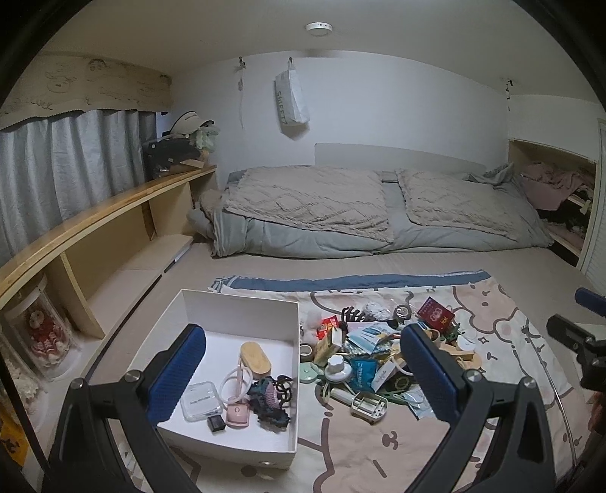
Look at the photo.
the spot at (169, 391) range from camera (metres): 0.071
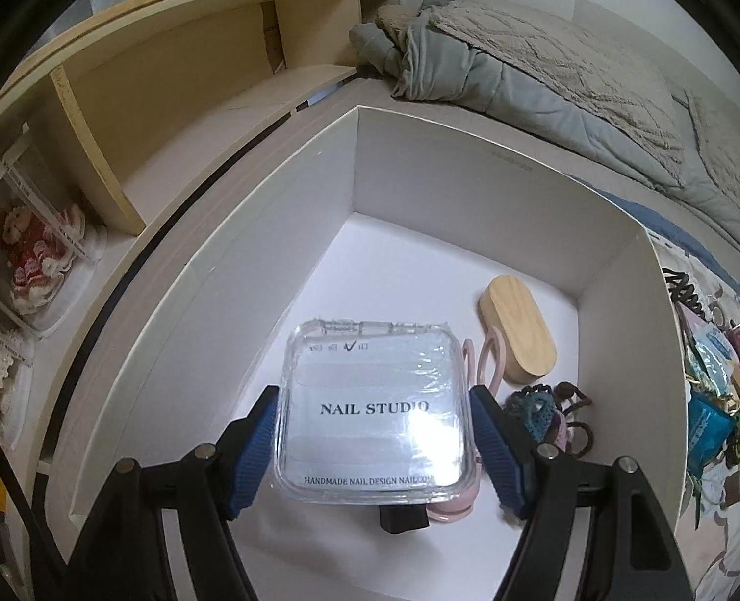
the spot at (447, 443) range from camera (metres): 0.098
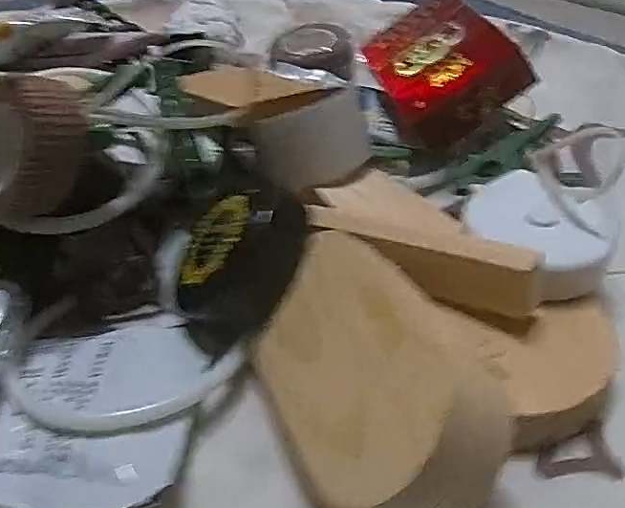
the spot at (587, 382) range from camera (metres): 0.133
